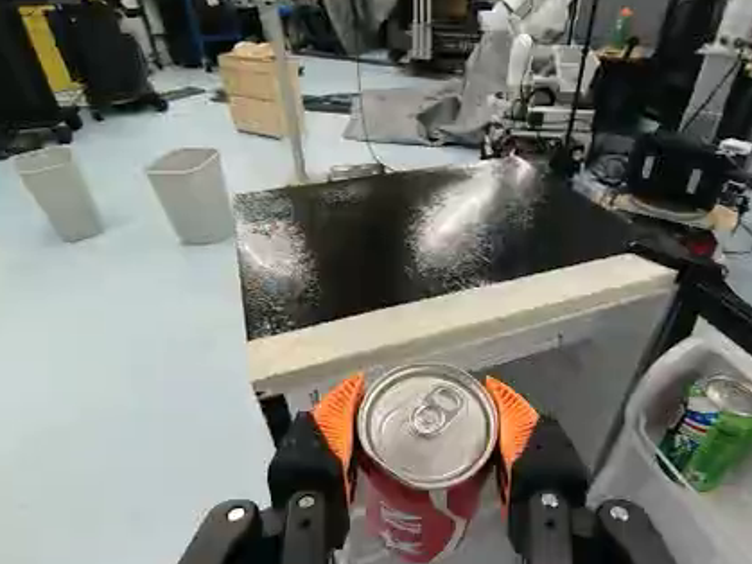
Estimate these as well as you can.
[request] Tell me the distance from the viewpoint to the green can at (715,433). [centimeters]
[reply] roughly 38.9 cm
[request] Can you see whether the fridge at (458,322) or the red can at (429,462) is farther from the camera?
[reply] the fridge
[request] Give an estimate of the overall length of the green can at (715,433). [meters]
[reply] roughly 0.122 m
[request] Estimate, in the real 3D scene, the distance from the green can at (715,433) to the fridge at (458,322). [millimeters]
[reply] roughly 254 mm
